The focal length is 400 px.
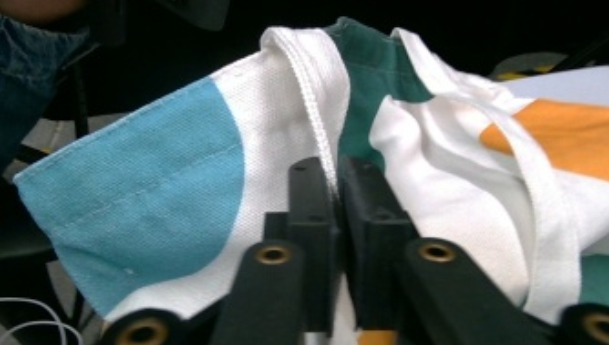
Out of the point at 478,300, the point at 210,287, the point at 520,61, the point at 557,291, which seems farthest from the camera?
the point at 520,61

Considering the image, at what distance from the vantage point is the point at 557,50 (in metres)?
1.29

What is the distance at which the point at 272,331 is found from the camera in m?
0.05

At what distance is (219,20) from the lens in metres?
0.19

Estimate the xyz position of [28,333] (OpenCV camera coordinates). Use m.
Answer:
(-0.267, 0.155, 0.379)

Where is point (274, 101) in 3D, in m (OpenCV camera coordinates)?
(-0.009, -0.021, 0.118)

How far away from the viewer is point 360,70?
24.1cm

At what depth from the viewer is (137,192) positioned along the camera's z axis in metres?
0.13

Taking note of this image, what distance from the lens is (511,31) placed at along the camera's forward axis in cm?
121.7

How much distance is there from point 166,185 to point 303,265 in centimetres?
6.1

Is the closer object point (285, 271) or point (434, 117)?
point (285, 271)

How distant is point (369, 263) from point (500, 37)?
1.36 meters

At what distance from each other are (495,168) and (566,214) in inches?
1.54

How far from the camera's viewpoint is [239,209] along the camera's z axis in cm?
11.6

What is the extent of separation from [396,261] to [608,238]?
0.22 m

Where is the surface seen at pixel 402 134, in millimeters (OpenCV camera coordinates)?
(57, -22, 232)

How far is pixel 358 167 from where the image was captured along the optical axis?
103mm

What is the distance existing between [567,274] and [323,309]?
148mm

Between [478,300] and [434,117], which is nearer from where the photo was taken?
[478,300]

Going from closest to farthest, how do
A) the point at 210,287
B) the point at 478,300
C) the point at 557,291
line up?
the point at 478,300 → the point at 210,287 → the point at 557,291

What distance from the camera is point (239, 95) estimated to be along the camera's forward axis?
11.4 centimetres

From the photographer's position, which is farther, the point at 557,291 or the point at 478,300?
the point at 557,291

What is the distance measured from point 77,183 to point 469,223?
0.538ft
